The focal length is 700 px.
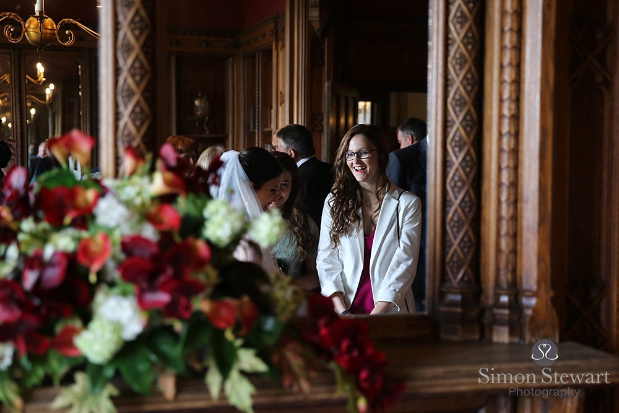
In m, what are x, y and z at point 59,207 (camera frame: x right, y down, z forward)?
(-0.48, 0.00, 1.34)

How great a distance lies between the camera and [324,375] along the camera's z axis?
1.49 m

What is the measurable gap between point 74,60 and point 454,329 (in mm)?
6388

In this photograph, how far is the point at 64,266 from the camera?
1276 mm

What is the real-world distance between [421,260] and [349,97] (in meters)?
2.94

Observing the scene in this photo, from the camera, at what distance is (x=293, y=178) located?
345cm

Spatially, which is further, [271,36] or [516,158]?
[271,36]

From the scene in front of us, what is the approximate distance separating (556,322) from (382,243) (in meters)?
1.10

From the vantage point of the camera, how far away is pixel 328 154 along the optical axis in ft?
20.4

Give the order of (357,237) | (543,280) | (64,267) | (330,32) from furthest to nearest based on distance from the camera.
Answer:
1. (330,32)
2. (357,237)
3. (543,280)
4. (64,267)

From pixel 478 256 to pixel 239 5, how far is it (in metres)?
6.61

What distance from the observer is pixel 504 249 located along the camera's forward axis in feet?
5.94

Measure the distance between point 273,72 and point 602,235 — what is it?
530cm

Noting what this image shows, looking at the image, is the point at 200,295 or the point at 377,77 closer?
the point at 200,295

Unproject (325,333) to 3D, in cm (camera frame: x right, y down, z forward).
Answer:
(3, 26, 144)

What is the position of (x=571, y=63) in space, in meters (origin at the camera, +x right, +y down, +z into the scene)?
(0.71, -0.39, 1.91)

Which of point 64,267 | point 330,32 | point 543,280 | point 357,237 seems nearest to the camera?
point 64,267

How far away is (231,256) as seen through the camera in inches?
57.2

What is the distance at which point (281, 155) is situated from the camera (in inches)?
139

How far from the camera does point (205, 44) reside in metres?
7.85

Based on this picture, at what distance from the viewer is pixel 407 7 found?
6664 millimetres

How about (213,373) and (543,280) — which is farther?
(543,280)

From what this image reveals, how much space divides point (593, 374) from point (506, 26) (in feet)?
2.89
